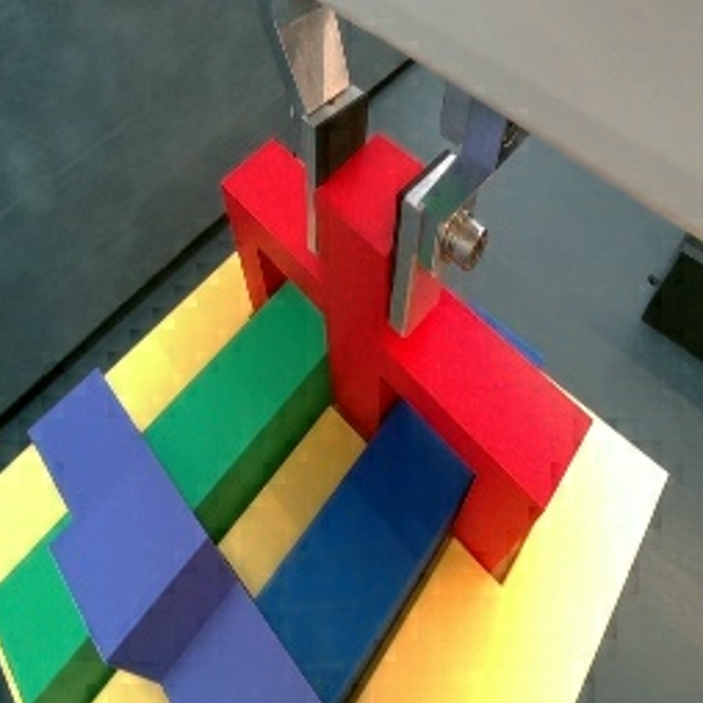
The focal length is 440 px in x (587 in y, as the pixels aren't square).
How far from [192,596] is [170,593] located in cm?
1.1

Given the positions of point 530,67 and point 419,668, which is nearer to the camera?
point 530,67

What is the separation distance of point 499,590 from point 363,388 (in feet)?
0.265

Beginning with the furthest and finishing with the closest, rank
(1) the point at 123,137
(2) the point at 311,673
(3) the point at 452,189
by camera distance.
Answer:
(1) the point at 123,137 > (2) the point at 311,673 > (3) the point at 452,189

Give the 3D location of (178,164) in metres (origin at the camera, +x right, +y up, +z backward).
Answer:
(-0.130, 0.105, -0.322)

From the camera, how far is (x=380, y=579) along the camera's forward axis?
14.8 cm

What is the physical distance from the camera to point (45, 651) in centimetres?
14.3

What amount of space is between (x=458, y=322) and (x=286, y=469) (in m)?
0.094

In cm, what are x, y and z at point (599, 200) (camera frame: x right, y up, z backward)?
(19.8, 9.1, -34.8)

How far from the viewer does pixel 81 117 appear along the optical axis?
287 millimetres

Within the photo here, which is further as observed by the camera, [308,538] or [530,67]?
[308,538]

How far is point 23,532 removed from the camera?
0.189 m

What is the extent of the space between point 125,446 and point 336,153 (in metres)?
0.110

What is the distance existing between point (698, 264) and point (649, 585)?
14.0 centimetres

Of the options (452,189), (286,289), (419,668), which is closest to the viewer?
(452,189)

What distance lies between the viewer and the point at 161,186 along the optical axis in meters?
0.316

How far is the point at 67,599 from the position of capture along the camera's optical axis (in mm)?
150

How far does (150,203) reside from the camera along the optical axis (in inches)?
12.30

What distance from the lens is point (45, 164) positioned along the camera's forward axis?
278 millimetres

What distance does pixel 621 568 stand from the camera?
0.570 ft

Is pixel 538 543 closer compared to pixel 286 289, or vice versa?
pixel 538 543

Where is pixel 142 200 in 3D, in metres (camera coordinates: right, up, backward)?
(-0.151, 0.082, -0.310)
